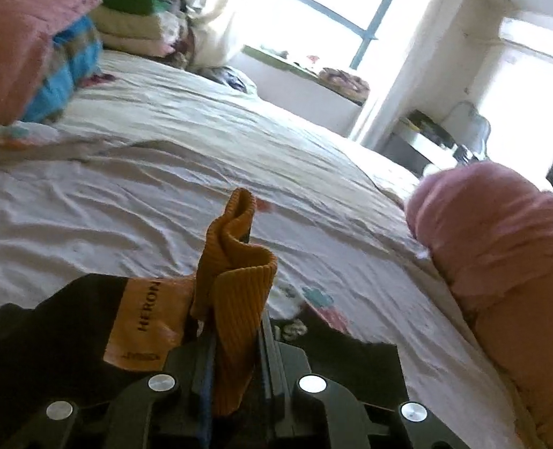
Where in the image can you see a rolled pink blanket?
[525,275]

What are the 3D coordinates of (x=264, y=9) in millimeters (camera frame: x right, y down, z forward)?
(-47, -1888, 2452)

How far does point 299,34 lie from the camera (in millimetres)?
2872

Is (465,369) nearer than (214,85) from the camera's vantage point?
Yes

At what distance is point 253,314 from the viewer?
0.10 meters

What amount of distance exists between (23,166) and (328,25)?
11.035ft

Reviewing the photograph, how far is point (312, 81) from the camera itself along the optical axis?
273.6 centimetres

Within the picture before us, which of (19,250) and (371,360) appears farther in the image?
(371,360)

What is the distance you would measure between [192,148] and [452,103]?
3275mm

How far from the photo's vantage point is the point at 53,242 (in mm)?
309

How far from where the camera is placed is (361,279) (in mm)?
582

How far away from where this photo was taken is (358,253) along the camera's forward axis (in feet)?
2.16

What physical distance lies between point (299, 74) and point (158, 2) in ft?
5.23

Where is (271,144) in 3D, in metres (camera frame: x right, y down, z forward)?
(-0.014, -0.250, 1.020)

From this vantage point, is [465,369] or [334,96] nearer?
[465,369]

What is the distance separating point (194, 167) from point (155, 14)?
4.014ft

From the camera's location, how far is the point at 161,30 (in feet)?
4.44

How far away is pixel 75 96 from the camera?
0.68m
